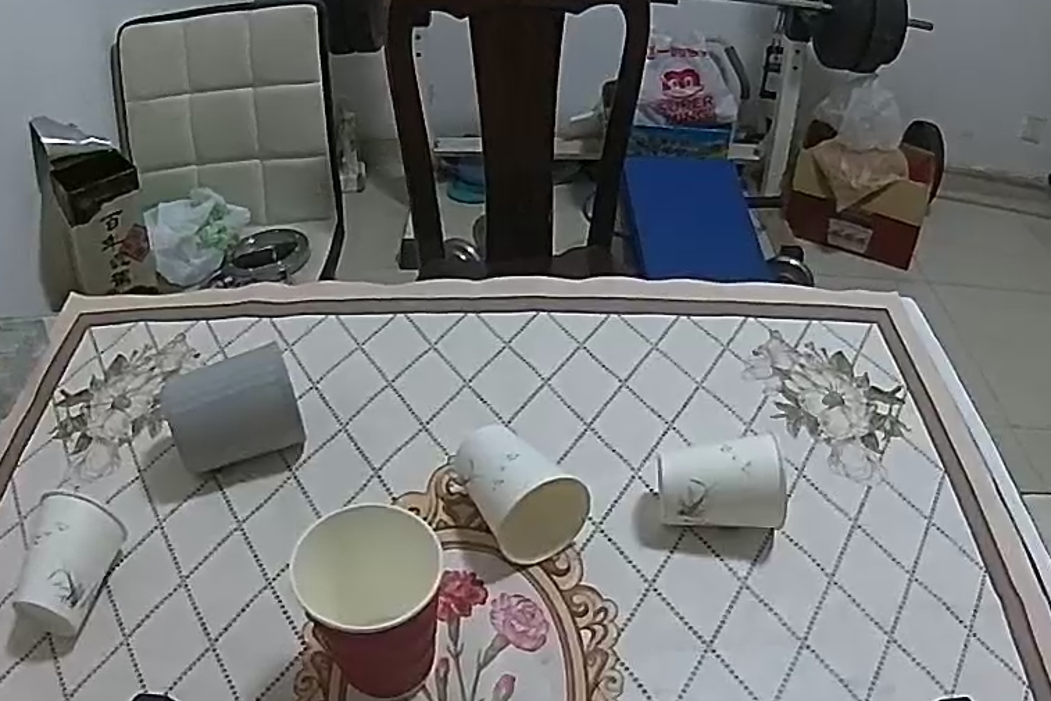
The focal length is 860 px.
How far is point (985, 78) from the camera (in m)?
2.330
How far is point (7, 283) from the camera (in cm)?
105.1
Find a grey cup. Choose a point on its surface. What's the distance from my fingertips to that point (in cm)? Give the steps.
Where the fingertips would meet: at (558, 695), depth ~ 12.9 cm
Grey cup: at (236, 408), depth ~ 61.2 cm
Forward = object depth - fingertip depth = 61.2 - 12.9 = 48.3 cm
Right of the fingertips ~ -23.6 cm
Down from the fingertips ~ -7.5 cm
Total distance = sqrt(forward**2 + right**2 + down**2) = sqrt(48.3**2 + (-23.6)**2 + (-7.5)**2) = 54.3 cm
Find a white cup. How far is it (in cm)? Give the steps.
Location: (529, 501)
Edge pixels: (491, 426), (561, 549)
Size in pixels = sqrt((561 - 491)**2 + (549 - 426)**2) = 142 px
Actual size ~ 10.0 cm
Distance = focal length * actual size / size in pixels = 860 * 10.0 / 142 = 60.6 cm
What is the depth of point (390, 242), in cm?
219.2
